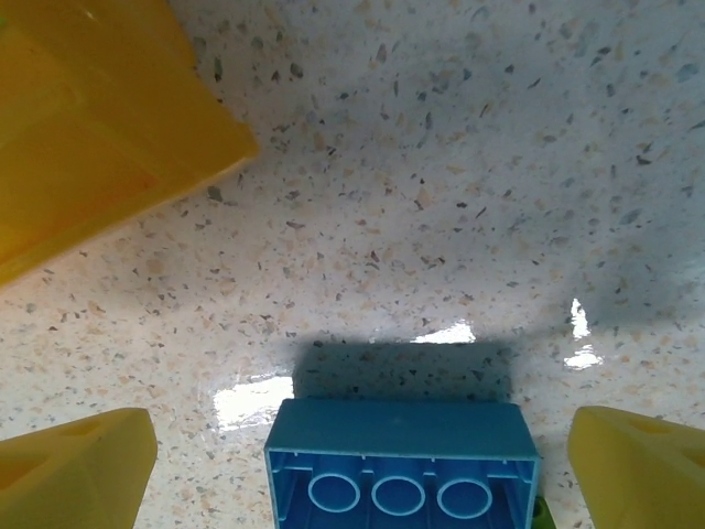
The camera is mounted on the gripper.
What's the depth of the lego at [402, 452] in this frame (centimetres)? Number only.
Answer: 10.1
What's the depth of the table at [441, 165] in this frame (centimetres)? Number only.
Answer: 9.9
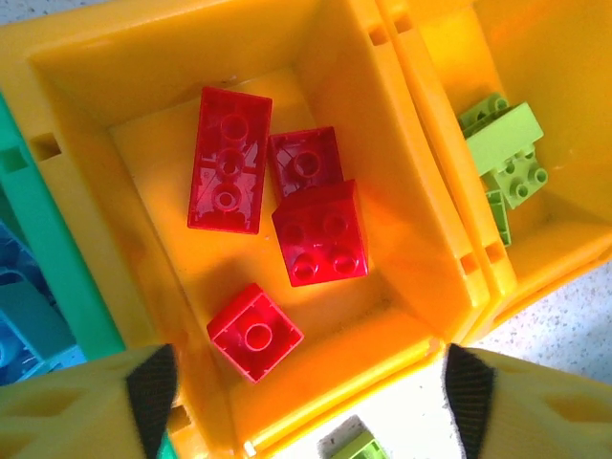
What's the depth of the green bin at [57, 239] in this frame (centimetres)? Number only.
Answer: 10.6
What's the depth of point [571, 284] in this frame (centimetres)? Number only.
Answer: 24.3
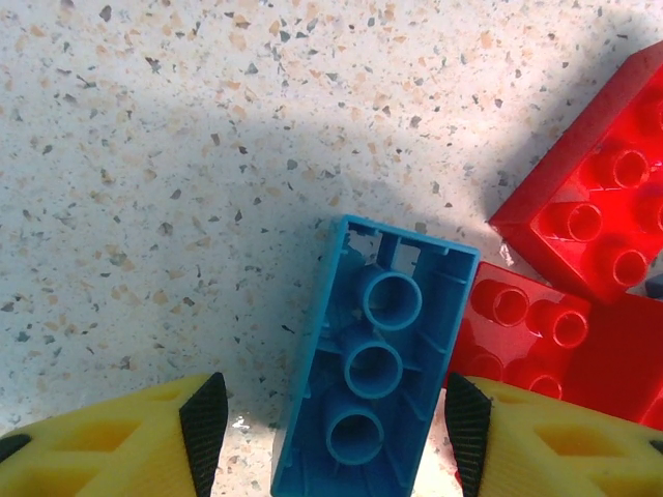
What's the depth of the upturned blue brick at [363, 383] in this frame (centimetres)? Number only.
Answer: 8.9
What's the depth of point [602, 231] in this frame (centimetres)? Number only.
Answer: 9.6
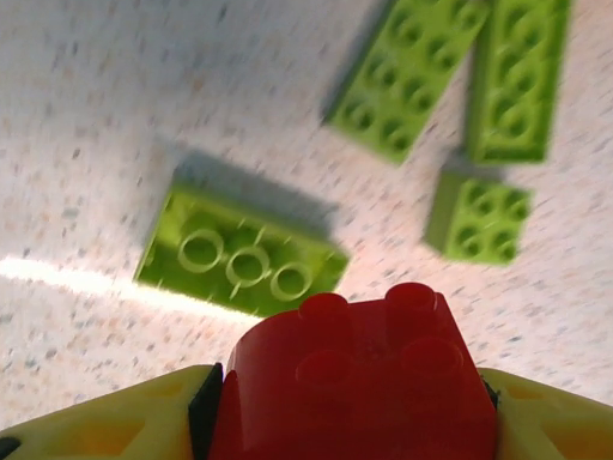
What's the depth of point [496, 401] in this frame (centimetres)? Number only.
Answer: 7.3
What's the depth of the red lego at [354, 383] in this frame (centimetres)? Number only.
Answer: 7.5
